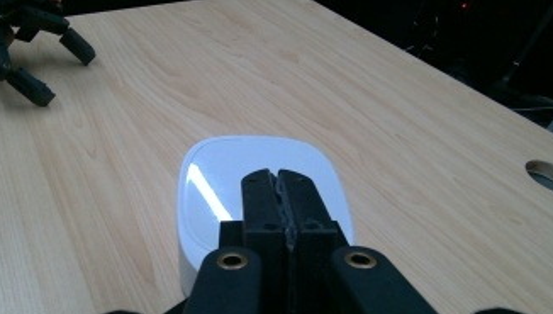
How far is pixel column 428, row 72 from me, looking through this camera? (in cm) No need to be exact.
=> 54cm.
Guess how far pixel column 424, row 274 is from the lens. (in cm) No need to be exact.
=> 28cm.
Camera distance of pixel column 279, row 39? (in cm) No need to be exact.
=> 56cm.
i need the depth for pixel column 485, row 146
(in cm) No need to be exact.
=> 42cm.
Which lies at a shorter distance from the camera: pixel column 426, row 170 or pixel column 263, row 97?
=> Pixel column 426, row 170.
Please report the distance between the lens and pixel column 428, row 167. (in cm) No need to be exact.
=> 38cm.
